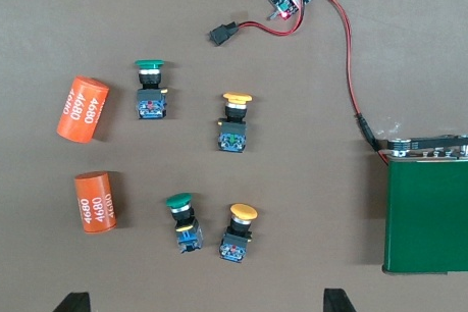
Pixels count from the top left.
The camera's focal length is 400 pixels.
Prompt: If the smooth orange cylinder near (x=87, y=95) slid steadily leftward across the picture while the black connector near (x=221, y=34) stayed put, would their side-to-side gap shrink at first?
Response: no

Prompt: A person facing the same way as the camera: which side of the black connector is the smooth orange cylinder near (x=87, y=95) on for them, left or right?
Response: left

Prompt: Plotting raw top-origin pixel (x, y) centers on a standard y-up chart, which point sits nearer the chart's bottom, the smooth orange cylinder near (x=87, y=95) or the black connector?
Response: the black connector

